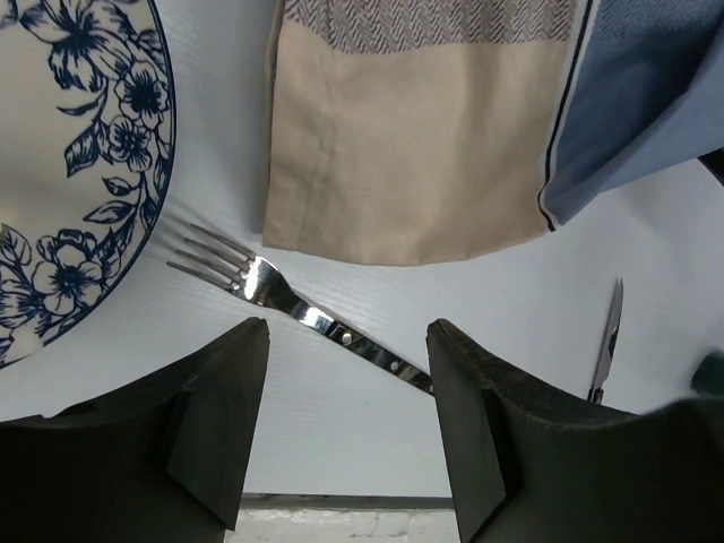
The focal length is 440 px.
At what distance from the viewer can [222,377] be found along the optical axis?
101 mm

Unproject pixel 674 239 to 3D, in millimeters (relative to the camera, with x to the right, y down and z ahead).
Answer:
(287, -36, 406)

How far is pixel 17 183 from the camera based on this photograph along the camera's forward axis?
0.531 feet

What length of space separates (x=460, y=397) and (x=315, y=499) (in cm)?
24.4

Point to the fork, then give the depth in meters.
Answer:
(272, 290), 0.229 meters

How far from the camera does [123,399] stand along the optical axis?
0.080 meters

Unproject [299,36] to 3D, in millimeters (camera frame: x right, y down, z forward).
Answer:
(-23, -84, 152)

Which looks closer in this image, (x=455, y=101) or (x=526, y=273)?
(x=455, y=101)

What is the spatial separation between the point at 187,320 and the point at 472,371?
0.530 ft

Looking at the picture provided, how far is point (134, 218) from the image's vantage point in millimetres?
177

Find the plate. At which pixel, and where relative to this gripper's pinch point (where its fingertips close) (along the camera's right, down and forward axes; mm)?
(68, 170), offset (-108, -57, 18)

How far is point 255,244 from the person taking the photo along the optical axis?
0.713ft

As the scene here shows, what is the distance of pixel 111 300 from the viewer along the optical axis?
0.194 metres

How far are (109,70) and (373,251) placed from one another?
13.1cm

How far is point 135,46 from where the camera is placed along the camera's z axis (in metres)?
0.159

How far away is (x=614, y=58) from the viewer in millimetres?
191

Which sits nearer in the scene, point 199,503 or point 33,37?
point 199,503

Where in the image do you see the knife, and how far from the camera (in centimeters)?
[605, 345], 41.4 centimeters

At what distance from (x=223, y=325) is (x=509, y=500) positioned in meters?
0.183

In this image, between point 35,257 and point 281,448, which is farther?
point 281,448
